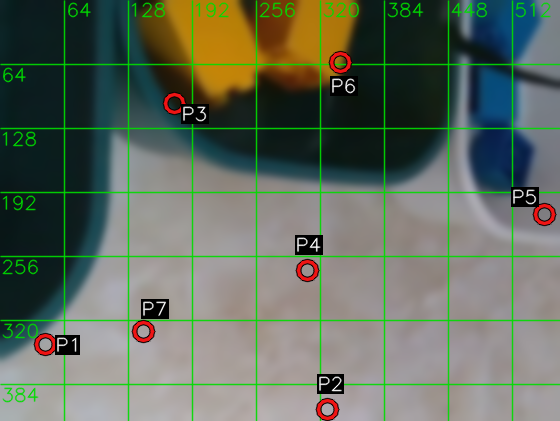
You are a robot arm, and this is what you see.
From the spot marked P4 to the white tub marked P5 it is 14.8cm.
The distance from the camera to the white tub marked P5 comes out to 39.8cm.
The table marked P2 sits 35.2cm from the camera.
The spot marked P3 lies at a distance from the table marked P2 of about 17.0cm.
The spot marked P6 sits 31.2cm from the camera.
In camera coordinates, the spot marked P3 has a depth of 28.3cm.
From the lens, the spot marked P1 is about 26.0cm away.
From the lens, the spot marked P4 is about 34.5cm away.
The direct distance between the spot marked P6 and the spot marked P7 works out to 14.2cm.
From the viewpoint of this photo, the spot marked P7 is 28.7cm away.
